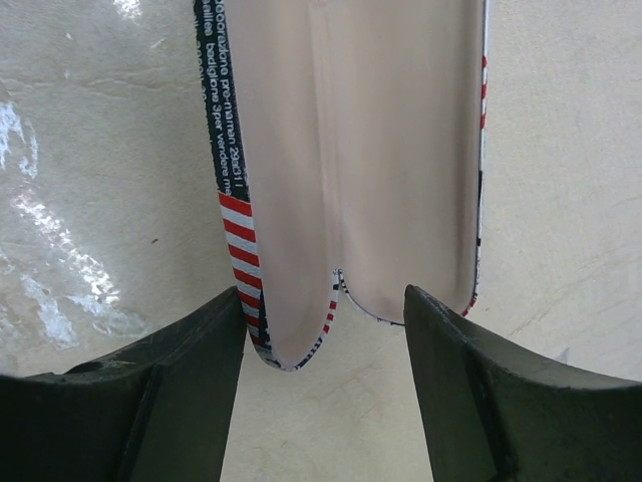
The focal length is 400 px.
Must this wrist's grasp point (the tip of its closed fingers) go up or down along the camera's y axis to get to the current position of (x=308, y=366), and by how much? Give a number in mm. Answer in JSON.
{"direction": "down", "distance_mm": 43}

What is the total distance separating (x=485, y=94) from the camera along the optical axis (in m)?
0.19

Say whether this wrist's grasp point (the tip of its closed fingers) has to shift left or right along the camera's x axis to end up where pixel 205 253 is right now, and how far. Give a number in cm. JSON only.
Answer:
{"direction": "left", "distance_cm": 5.1}

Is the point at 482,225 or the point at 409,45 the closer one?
the point at 409,45

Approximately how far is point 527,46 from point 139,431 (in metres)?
0.23

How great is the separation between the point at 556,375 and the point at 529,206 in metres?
0.18

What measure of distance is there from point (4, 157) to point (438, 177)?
6.87 inches

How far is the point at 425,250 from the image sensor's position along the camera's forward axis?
19.9 cm

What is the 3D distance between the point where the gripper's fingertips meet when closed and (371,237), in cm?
5.1

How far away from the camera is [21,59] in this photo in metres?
0.13

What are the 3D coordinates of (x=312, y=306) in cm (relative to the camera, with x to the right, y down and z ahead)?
(-0.7, 2.5, 16.3)

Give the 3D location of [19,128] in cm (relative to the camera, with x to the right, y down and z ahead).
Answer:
(-10.7, -4.1, 13.4)

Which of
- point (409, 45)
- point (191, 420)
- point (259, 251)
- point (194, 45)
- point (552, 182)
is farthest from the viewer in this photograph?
point (552, 182)

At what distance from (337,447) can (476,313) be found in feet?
0.37

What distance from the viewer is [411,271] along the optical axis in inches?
7.85

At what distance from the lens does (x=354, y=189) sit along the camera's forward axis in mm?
181

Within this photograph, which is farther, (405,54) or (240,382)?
(240,382)

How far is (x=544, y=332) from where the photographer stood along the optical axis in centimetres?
25.9

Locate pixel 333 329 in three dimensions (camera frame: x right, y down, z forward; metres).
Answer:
(0.002, 0.042, 0.201)

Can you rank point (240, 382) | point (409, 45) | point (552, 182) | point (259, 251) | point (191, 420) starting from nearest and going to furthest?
point (191, 420) < point (259, 251) < point (409, 45) < point (240, 382) < point (552, 182)

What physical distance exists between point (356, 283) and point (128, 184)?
107 millimetres

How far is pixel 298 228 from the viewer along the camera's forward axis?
0.15m

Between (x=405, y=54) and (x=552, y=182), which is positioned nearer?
(x=405, y=54)

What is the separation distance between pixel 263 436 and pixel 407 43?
7.92 inches

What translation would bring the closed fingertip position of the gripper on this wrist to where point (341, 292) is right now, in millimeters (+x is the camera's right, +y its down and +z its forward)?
(8, 5, 47)

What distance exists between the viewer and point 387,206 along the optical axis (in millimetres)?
188

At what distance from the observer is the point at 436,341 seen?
10.4 cm
